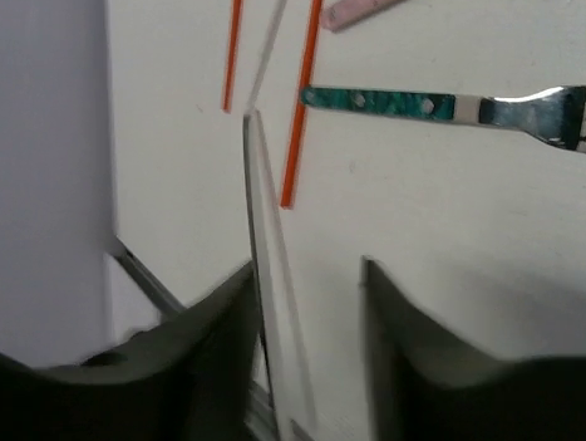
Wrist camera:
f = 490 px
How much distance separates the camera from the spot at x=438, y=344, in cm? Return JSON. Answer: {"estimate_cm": 8.4}
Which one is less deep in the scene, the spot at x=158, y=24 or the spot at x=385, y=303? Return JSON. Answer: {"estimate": "spot at x=385, y=303"}
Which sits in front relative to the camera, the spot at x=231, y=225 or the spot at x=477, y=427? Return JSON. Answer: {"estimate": "spot at x=477, y=427"}
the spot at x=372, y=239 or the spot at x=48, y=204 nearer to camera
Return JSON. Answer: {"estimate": "spot at x=372, y=239"}
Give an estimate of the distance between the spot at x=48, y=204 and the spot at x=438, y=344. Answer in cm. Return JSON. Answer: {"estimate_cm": 68.1}
